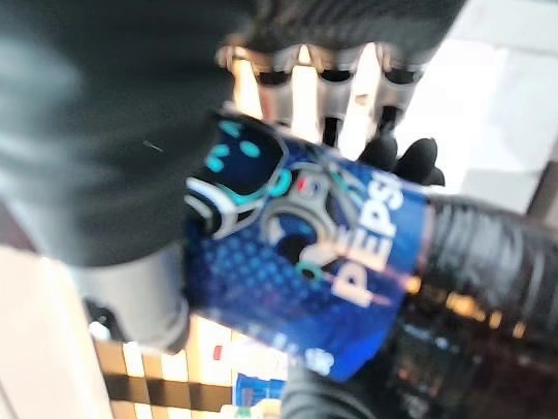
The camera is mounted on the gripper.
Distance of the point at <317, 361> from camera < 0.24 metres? yes
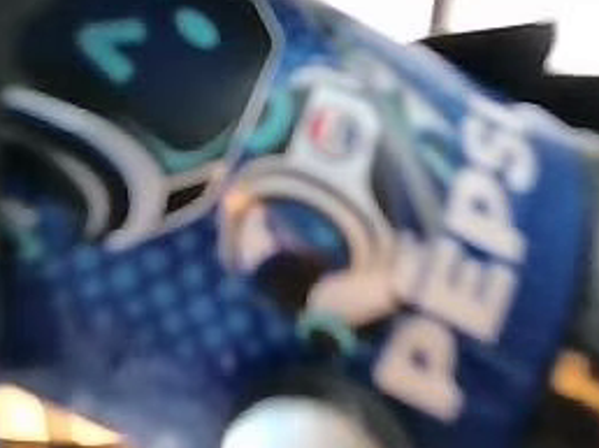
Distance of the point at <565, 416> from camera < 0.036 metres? no
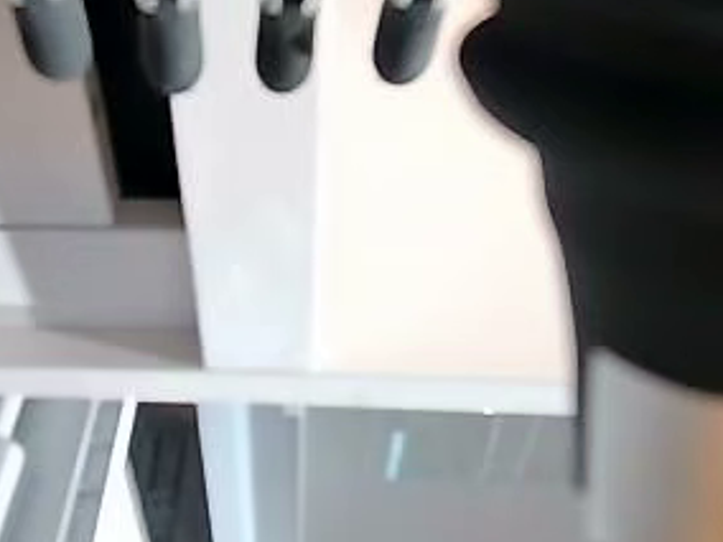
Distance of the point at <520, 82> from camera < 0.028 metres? no
